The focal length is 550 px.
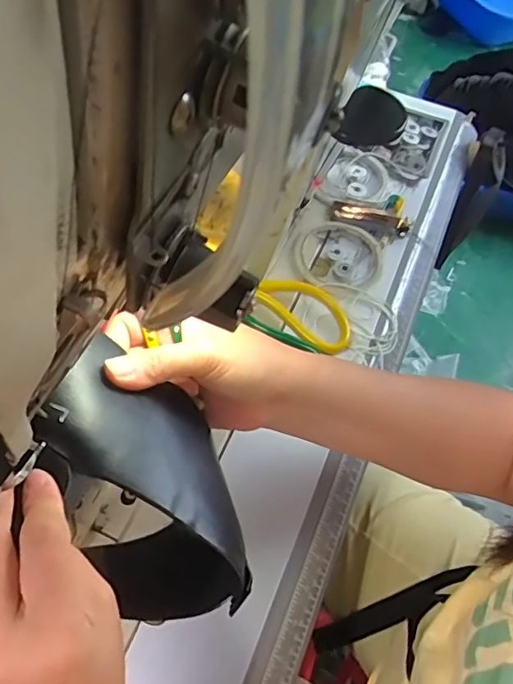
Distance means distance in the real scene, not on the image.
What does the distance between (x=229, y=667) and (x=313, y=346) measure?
0.267 m

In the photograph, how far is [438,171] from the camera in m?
0.678

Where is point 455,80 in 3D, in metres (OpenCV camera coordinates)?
(0.600, -0.788, 1.690)

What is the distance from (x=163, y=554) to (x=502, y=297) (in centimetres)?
155.2

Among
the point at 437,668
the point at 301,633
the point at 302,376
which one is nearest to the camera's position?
the point at 302,376

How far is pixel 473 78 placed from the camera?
1.617m

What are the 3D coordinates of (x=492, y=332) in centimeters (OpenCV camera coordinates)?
(64.5, -2.7, 154.3)

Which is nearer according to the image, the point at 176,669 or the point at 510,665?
the point at 510,665

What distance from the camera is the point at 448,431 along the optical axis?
0.392 metres

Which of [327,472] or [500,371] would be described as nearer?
[327,472]

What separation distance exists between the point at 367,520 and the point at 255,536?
202mm

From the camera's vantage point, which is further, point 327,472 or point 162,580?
point 327,472

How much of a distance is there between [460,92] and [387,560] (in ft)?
4.956

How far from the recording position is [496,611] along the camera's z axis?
0.314 m

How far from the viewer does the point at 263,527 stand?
0.425 m

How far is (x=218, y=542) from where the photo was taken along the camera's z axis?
10.69 inches

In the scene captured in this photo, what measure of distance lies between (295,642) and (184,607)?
0.167 metres

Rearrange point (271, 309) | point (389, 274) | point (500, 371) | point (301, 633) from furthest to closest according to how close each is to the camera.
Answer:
point (500, 371), point (389, 274), point (271, 309), point (301, 633)

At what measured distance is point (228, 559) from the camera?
27.2 centimetres

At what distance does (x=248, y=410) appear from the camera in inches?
12.54

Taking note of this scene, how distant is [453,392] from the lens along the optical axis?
407mm

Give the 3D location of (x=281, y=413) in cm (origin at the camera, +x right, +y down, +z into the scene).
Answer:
(1.5, 4.2, 33.0)

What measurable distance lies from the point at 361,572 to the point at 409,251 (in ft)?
1.121
